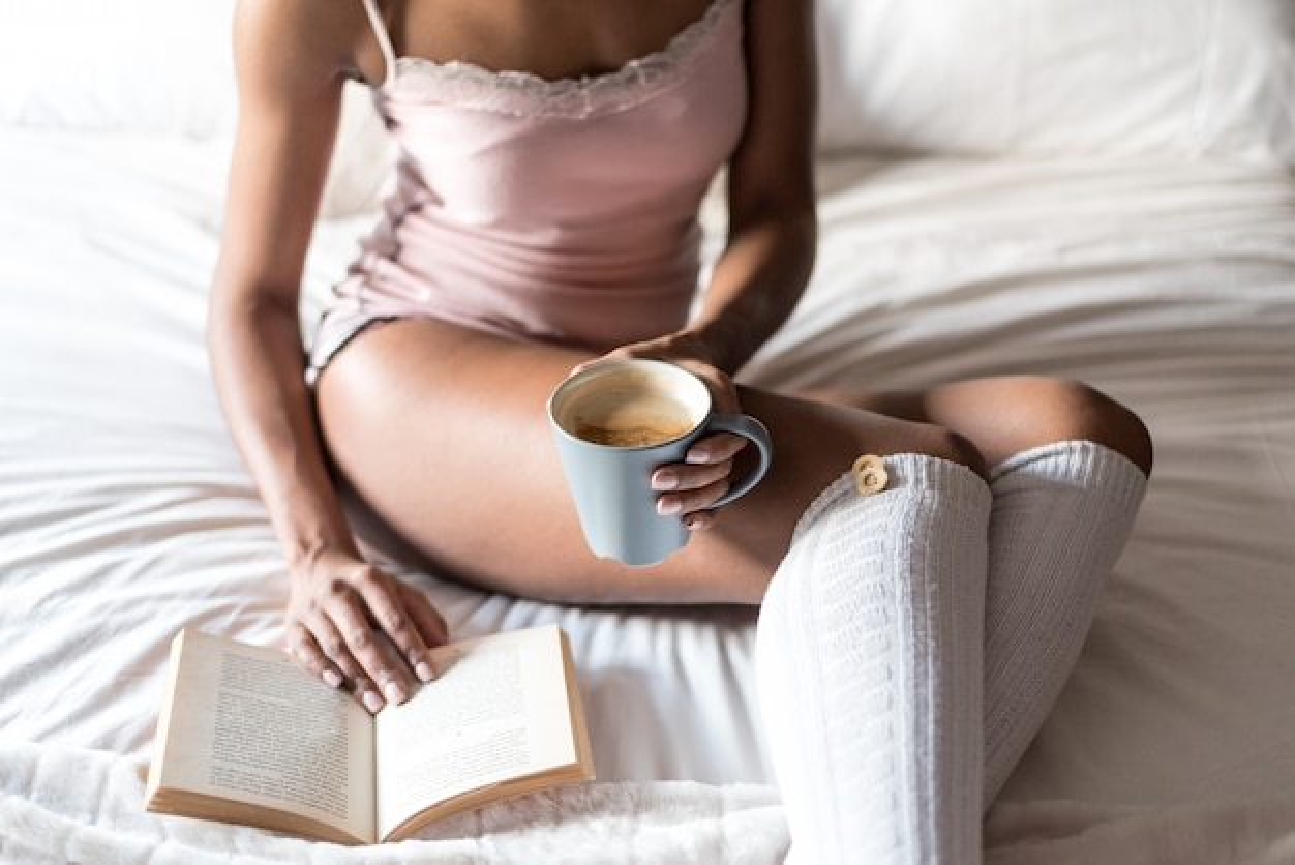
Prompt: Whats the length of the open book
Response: 0.24 m

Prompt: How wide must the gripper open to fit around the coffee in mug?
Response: 0.11 m

